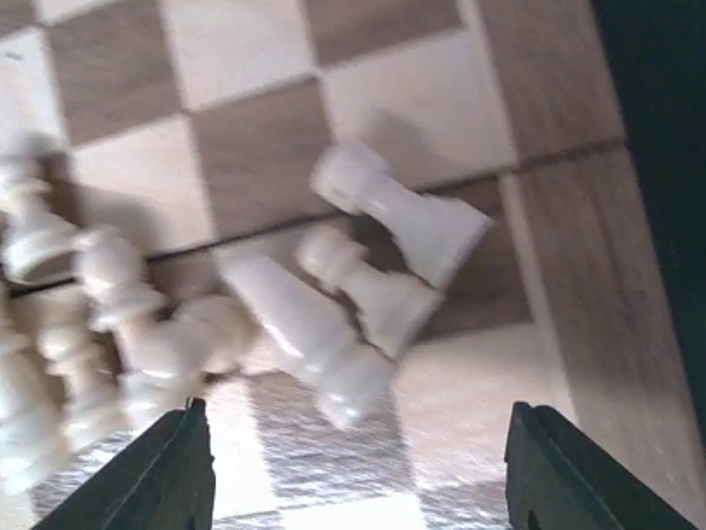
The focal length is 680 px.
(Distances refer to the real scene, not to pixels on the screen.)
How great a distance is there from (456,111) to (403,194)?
22mm

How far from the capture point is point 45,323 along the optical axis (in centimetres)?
15.6

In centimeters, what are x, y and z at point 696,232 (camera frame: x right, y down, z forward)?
(7.5, -0.7, 14.7)

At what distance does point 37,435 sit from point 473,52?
12.0 centimetres

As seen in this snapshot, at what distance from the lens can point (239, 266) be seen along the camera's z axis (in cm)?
12.9

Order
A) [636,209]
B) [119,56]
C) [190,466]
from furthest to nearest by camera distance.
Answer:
1. [119,56]
2. [636,209]
3. [190,466]

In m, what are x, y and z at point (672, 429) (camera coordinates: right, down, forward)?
(0.059, 0.030, 0.129)

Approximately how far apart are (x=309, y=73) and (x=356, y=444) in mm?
77

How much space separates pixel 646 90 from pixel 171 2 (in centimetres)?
10.6

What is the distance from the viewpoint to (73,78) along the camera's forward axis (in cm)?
14.9

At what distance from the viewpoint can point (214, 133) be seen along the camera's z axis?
0.143m

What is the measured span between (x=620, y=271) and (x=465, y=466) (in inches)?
1.93

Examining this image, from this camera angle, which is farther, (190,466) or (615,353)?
(615,353)

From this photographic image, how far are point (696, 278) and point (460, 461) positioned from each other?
6.5cm

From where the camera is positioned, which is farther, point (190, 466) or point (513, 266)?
point (513, 266)

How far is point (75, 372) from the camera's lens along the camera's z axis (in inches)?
5.72

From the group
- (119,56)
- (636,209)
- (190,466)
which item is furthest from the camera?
(119,56)

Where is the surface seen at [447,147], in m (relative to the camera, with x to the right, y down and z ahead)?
(0.019, -0.023, 0.132)

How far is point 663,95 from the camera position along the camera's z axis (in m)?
0.145

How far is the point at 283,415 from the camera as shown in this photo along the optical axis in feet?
0.479

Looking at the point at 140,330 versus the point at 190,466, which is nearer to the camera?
the point at 190,466

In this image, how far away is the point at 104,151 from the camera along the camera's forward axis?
0.149 metres

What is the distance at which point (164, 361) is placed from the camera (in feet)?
0.453
